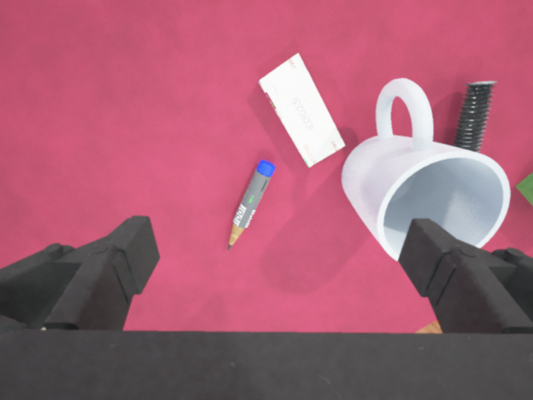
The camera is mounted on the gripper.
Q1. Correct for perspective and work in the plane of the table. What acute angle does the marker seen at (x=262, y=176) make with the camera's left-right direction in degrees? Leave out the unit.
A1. 66

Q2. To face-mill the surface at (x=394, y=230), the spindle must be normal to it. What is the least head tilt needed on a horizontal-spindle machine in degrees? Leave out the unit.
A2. 2

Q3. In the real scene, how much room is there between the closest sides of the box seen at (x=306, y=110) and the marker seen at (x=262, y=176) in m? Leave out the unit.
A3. 0.024

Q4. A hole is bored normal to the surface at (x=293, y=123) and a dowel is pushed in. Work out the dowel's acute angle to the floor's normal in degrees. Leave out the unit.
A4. 0

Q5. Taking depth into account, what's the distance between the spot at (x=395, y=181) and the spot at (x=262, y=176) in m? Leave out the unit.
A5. 0.104

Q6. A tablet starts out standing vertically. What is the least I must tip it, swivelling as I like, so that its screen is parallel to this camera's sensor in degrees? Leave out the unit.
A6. 67

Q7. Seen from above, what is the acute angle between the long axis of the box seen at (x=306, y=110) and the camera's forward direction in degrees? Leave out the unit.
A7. 30

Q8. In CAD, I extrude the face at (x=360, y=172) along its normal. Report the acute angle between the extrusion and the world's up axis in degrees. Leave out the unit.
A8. 87

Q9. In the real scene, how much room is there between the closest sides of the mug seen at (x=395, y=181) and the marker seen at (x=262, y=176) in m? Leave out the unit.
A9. 0.060

